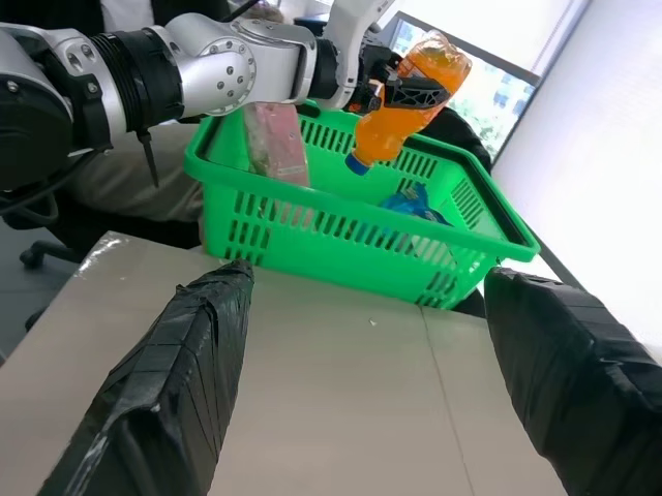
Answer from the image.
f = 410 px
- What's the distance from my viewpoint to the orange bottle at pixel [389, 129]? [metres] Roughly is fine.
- about 0.41 metres
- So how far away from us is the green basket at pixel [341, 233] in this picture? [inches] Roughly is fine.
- about 18 inches
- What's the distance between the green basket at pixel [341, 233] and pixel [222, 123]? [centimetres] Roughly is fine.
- about 21 centimetres
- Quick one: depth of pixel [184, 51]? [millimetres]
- about 267 millimetres
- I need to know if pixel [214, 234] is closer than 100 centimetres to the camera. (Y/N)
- Y
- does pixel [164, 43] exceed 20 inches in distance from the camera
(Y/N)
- N
